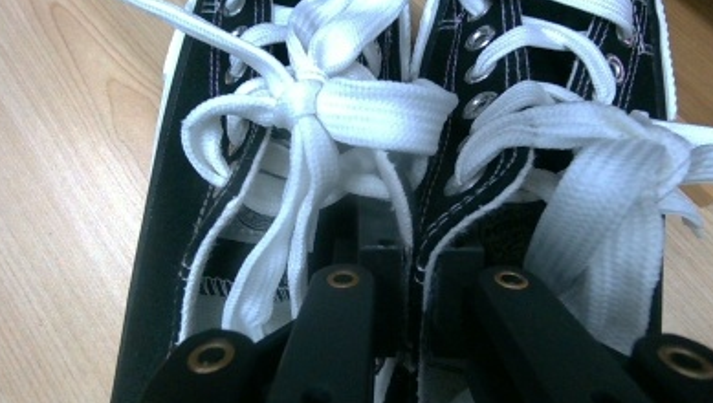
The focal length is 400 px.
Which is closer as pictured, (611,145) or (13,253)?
(611,145)

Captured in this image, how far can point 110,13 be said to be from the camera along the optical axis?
0.21m

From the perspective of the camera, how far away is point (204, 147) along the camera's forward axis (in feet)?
0.34

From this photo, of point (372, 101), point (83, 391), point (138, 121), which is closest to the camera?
point (372, 101)

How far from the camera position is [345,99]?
0.275 ft

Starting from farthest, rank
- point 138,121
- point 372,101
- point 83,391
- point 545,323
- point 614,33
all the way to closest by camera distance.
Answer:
point 138,121
point 83,391
point 614,33
point 372,101
point 545,323

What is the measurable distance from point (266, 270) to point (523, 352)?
0.190ft

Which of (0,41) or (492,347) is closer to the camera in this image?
(492,347)

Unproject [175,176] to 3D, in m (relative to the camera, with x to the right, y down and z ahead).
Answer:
(-0.049, -0.007, 0.109)

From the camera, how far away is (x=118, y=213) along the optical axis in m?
0.18

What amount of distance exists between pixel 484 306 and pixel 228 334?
1.68 inches

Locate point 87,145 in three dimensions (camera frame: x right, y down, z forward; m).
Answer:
(-0.129, -0.027, 0.192)

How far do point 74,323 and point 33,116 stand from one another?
0.10 meters

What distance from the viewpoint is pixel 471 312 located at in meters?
0.07

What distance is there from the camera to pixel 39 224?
0.596ft

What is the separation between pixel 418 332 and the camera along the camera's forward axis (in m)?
0.08

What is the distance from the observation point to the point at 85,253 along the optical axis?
178 millimetres

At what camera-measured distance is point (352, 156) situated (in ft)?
0.30

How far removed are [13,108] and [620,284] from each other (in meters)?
0.26

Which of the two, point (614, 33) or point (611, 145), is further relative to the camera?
point (614, 33)

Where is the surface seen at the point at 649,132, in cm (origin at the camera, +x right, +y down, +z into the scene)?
(5.7, -1.3, 7.6)

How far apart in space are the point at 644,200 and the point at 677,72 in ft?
0.56

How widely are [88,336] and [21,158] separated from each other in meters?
0.09
